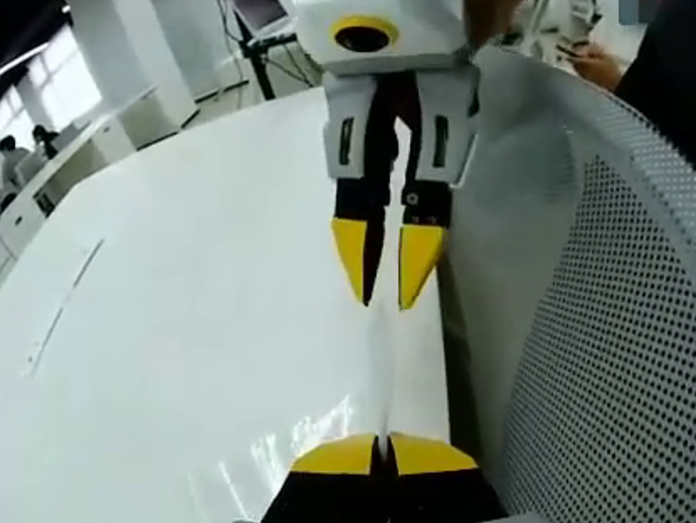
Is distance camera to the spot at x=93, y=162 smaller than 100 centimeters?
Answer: no
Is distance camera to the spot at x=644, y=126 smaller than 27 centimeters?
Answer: yes
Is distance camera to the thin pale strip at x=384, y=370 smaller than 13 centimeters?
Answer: no
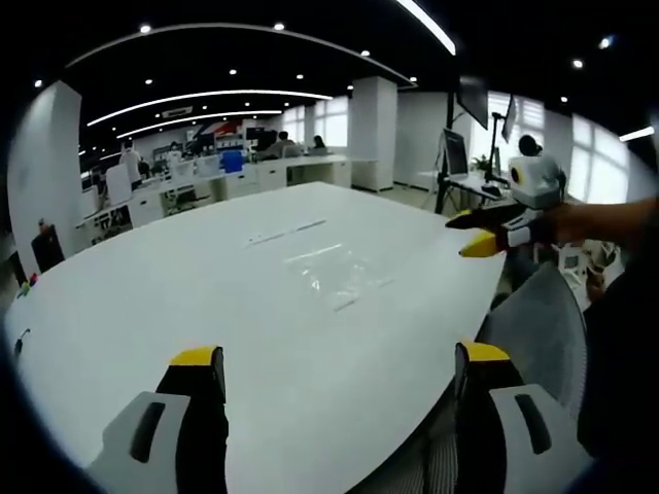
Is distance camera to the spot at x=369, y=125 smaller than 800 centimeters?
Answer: yes
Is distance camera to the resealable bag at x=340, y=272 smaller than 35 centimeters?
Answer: no
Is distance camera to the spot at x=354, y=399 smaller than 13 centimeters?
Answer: no
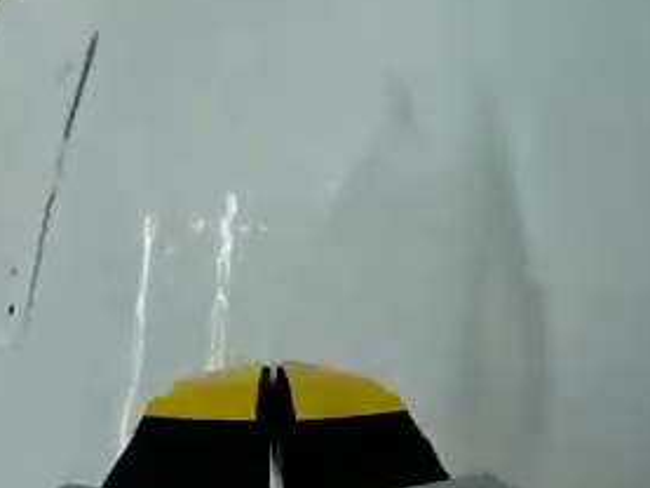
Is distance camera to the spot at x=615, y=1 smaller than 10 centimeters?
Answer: no
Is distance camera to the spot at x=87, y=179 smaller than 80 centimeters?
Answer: yes
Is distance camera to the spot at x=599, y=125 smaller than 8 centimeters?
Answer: no
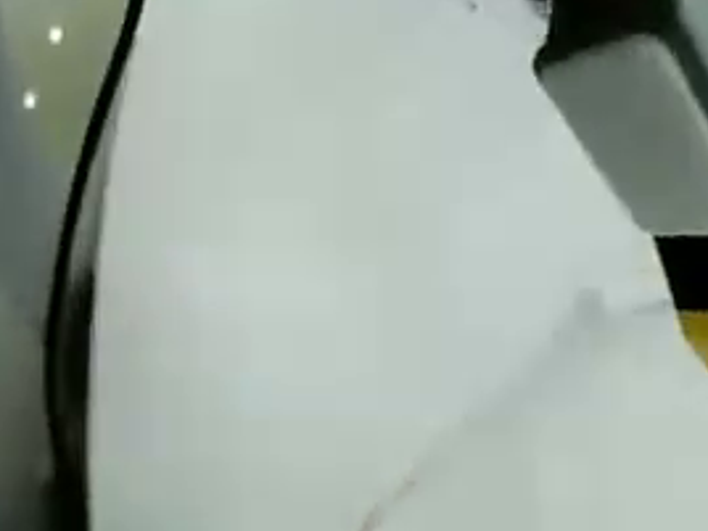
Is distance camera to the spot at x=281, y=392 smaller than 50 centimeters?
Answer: yes
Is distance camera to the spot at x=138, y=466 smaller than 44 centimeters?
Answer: yes
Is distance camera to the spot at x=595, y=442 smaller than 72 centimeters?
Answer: yes
